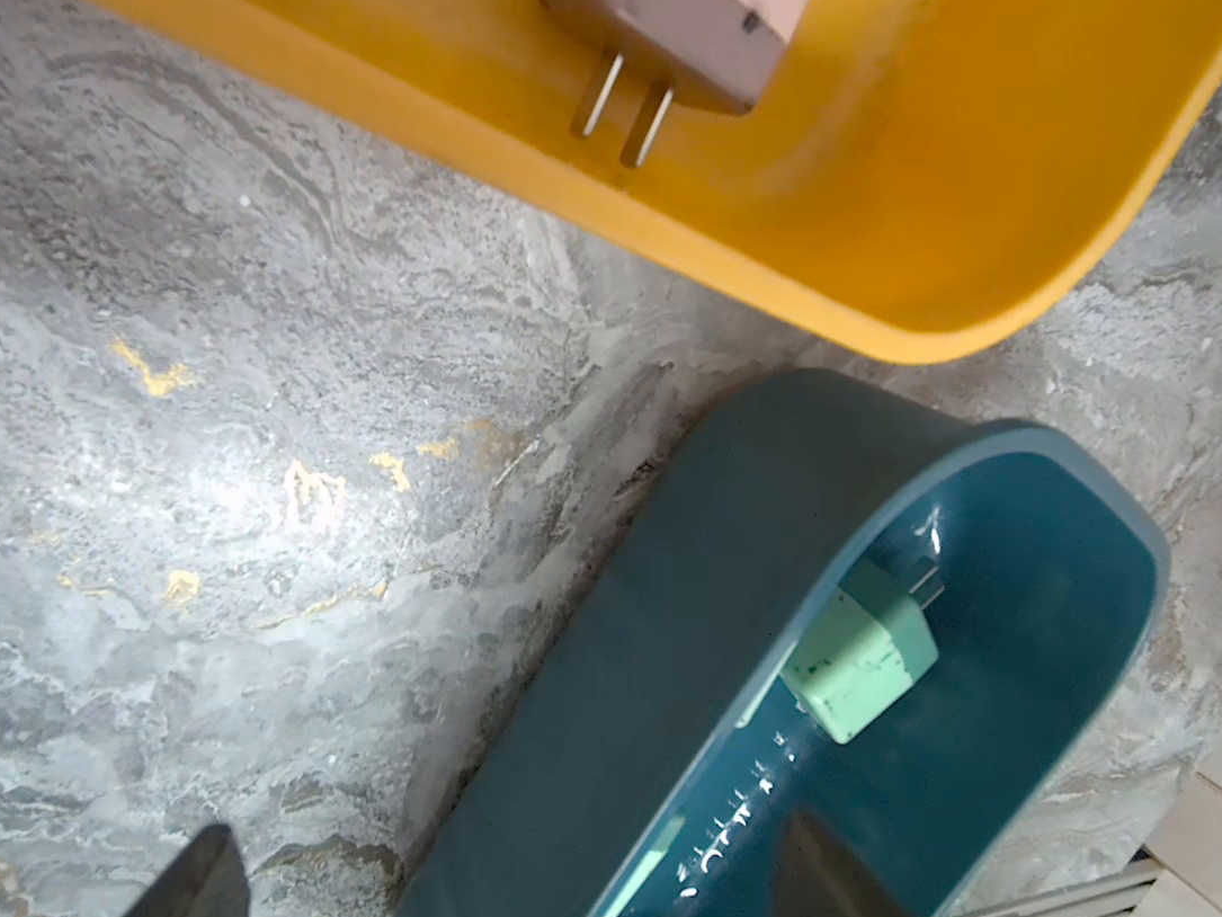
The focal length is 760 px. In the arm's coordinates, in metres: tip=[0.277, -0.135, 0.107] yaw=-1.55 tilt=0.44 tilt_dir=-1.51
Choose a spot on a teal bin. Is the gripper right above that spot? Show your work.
Teal bin: pixel (630, 803)
Going straight down, the gripper lands at: (339, 482)
Gap right in the image ≈ 0.044 m
Gap up in the image ≈ -0.058 m
Image right, in the arm's axes = (cos(yaw), sin(yaw)) = (cos(-1.55), sin(-1.55)) = (0.021, -1.000)
Image up, in the arm's axes = (-sin(yaw), cos(yaw)) = (1.000, 0.021)
Move = gap right * image right + gap up * image up = 0.044 * (0.021, -1.000) + (-0.058) * (1.000, 0.021) = (-0.057, -0.045) m
New position = tip + move = (0.277, -0.135) + (-0.057, -0.045) = (0.220, -0.180) m
Distance to move = sqrt((-0.057)^2 + (-0.045)^2) = 0.073 m
Lined up (within 0.02 m)? 0.073 >= 0.02, so no
